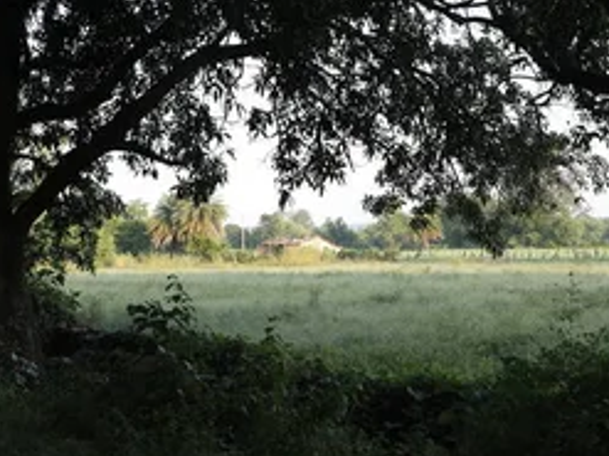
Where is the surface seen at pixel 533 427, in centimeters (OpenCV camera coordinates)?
(154, 134, 651)

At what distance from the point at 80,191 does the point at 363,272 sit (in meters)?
51.1

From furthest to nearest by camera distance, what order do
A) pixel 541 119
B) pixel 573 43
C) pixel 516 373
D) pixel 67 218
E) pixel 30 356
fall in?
1. pixel 67 218
2. pixel 30 356
3. pixel 541 119
4. pixel 573 43
5. pixel 516 373

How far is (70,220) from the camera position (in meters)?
16.0

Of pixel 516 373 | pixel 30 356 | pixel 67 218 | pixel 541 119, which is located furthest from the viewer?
pixel 67 218

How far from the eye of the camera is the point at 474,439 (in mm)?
6772

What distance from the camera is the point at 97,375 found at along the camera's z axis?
8.53 m

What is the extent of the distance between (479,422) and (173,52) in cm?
676

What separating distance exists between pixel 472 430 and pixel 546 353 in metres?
0.83

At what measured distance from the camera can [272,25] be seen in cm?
865

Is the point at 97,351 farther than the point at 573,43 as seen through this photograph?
Yes

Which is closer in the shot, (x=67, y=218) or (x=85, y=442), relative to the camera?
(x=85, y=442)

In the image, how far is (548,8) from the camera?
876cm

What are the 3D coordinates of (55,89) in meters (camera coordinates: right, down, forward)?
(-3.41, -1.92, 13.94)

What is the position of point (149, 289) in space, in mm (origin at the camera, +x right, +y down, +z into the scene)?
(-7740, 3067, 50952)

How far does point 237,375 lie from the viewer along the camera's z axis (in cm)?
872

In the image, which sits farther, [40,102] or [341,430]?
[40,102]

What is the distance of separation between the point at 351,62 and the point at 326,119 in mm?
997

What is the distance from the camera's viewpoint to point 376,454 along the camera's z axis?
7235 millimetres

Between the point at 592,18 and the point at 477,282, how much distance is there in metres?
43.6

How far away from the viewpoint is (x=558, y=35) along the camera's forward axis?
829 centimetres

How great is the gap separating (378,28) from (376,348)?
13.1 meters

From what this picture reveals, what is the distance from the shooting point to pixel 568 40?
27.2 feet
